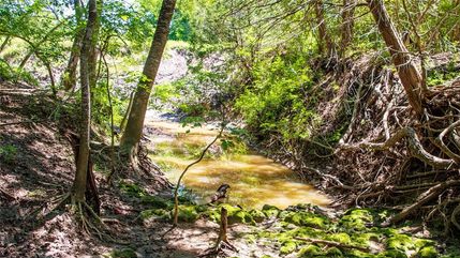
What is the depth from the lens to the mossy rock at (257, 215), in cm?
939.1
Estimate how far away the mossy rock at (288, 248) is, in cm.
761.3
